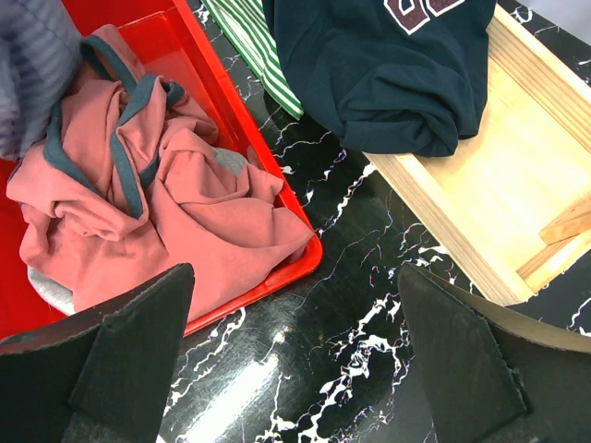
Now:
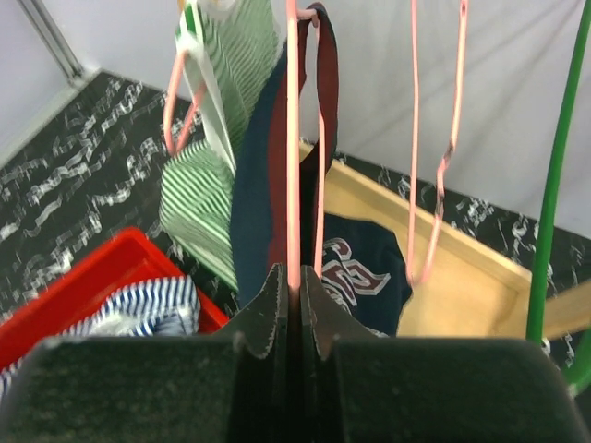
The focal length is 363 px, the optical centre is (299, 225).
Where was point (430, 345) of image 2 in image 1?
on the gripper
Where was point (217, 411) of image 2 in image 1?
on the gripper
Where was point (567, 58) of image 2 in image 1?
out of view
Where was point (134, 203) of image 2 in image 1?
out of view
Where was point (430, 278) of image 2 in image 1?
[505, 131]
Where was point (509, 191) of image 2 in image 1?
out of view
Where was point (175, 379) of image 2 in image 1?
on the gripper
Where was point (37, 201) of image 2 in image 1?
out of view
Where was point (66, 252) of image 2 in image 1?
out of view
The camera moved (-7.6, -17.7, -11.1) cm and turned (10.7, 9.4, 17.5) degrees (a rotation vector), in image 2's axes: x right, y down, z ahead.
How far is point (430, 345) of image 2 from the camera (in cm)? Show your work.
Same point in image 1: it moves with the camera, so can't triangulate
Depth ≈ 3.3 cm
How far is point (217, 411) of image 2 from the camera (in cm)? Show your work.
Same point in image 1: it moves with the camera, so can't triangulate
Depth ≈ 3.1 cm
